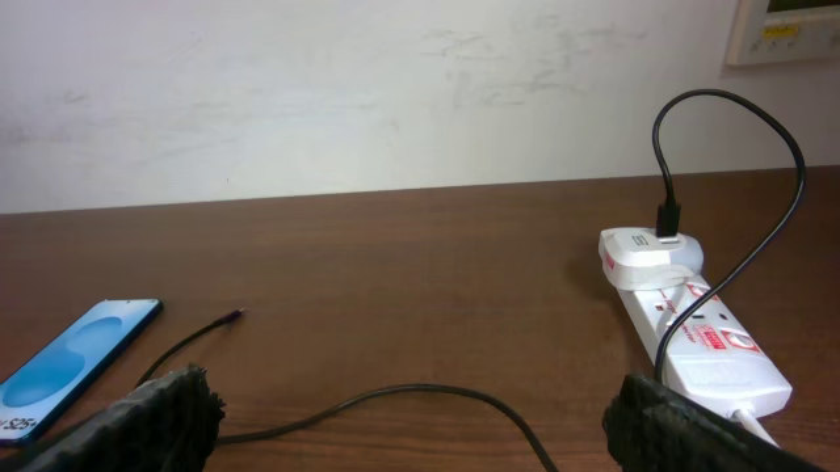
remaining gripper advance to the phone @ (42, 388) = 18.1 cm
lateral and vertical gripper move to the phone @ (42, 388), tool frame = 29.9 cm to the left, then 18.0 cm down
